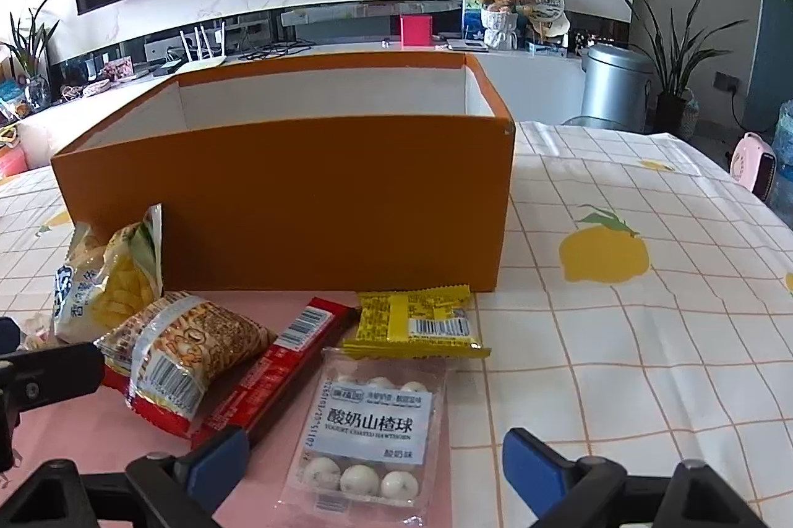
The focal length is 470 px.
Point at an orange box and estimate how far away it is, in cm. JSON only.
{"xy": [351, 170], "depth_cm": 24.1}
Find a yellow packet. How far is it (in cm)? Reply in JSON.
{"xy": [420, 323], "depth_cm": 23.7}
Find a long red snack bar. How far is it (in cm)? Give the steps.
Pixel: (289, 363)
Endpoints: (256, 361), (294, 394)
Size in pixels = √((294 − 256)² + (394 − 361)²) = 50 px
Actual size ≈ 2.6 cm
Depth = focal length × actual size ÷ size in pixels = 470 × 2.6 ÷ 50 = 24.4 cm
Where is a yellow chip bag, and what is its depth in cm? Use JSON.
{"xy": [100, 284], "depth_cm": 23.2}
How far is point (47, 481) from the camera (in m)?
0.07
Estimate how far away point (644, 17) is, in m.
1.43
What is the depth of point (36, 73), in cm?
146.9
